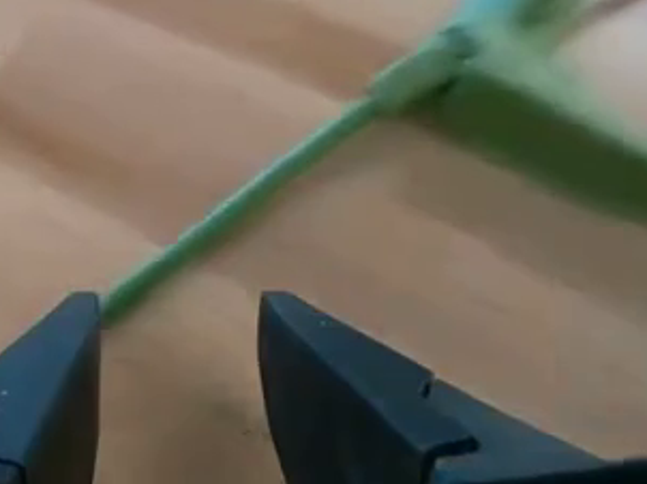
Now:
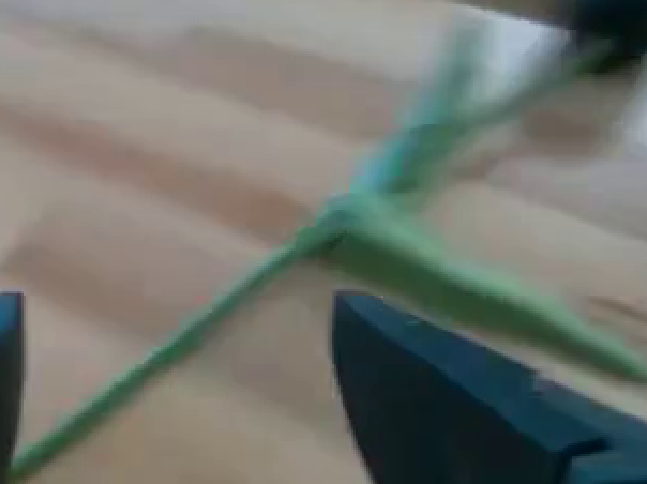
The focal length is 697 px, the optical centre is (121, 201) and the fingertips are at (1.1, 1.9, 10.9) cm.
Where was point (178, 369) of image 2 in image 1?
[214, 262]
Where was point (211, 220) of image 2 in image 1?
[261, 62]
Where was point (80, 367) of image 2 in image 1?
[76, 252]
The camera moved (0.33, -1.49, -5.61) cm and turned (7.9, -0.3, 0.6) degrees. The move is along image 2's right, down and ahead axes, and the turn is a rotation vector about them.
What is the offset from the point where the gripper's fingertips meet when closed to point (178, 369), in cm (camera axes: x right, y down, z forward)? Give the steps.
Match in image 1: (214, 262)
Lens distortion: small
Without the rotation = (214, 262) rotated by (-7.9, 0.3, -0.6) degrees = (221, 360)
Disparity in x = 221 − 178 = 43 px
Pixels from centre = 221 − 121 = 100 px
Depth = (focal length × move right − pixels from centre × move ahead) ÷ disparity = (697 × 0.33 − 100 × (-5.61)) ÷ 43 = (230.01 − (-561)) ÷ 43 = 791.01 ÷ 43 = 18.4 cm
Right of the camera = (x − centre x) × depth ÷ focal length = (178 − 121) × 18.4 ÷ 697 = 1.5 cm
Down from the camera = (y − centre y) × depth ÷ focal length = (369 − 201) × 18.4 ÷ 697 = 4.4 cm
From the fingertips = (right, down, depth) − fingertips = (1.5, 4.4, 18.4) − (1.1, 1.9, 10.9) = (0.4, 2.5, 7.5) cm
Between the fingers? no
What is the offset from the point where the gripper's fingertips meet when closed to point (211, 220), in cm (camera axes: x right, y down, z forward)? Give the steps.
Match in image 1: (261, 62)
Lens distortion: small
Without the rotation = (261, 62) rotated by (-7.9, 0.3, -0.6) degrees = (261, 158)
Disparity in y = 158 − 220 = -62 px
Pixels from centre = 158 − 201 = -43 px
Depth = (focal length × move down − pixels from centre × move ahead) ÷ disparity = (697 × (-1.49) − (-43) × (-5.61)) ÷ (-62) = (-1038.53 − 241.23) ÷ (-62) = -1279.76 ÷ (-62) = 20.6 cm
Right of the camera = (x − centre x) × depth ÷ focal length = (211 − 121) × 20.6 ÷ 697 = 2.7 cm
Down from the camera = (y − centre y) × depth ÷ focal length = (220 − 201) × 20.6 ÷ 697 = 0.6 cm
From the fingertips = (right, down, depth) − fingertips = (2.7, 0.6, 20.6) − (1.1, 1.9, 10.9) = (1.6, -1.3, 9.7) cm
Between the fingers? no
